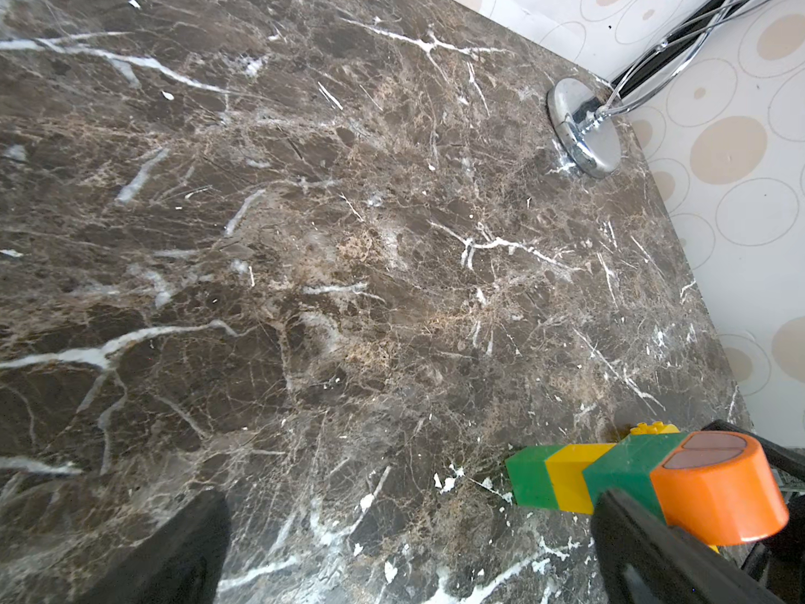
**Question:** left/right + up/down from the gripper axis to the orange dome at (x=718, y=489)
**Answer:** It's 14.4 centimetres to the right and 6.1 centimetres down.

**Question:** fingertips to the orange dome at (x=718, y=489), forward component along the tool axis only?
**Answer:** The orange dome at (x=718, y=489) is 5.3 centimetres ahead.

